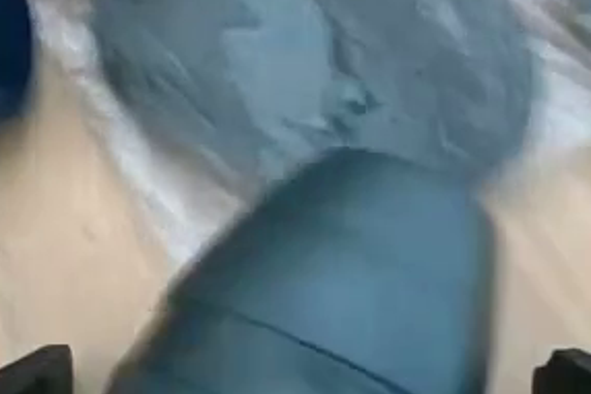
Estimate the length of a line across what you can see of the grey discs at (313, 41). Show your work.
Actual size: about 9.0 cm
Opposite edges: (94, 41), (527, 41)
Size in pixels = 527 - 94 = 433 px
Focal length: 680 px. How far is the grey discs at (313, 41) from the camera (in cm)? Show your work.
Distance from the camera = focal length * actual size / size in pixels = 680 * 9.0 / 433 = 14.1 cm
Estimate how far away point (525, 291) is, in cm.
12.3
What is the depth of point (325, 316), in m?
0.087
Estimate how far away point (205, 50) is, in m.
0.133
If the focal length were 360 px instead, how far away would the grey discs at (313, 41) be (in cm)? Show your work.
Distance from the camera = focal length * actual size / size in pixels = 360 * 9.0 / 433 = 7.5 cm
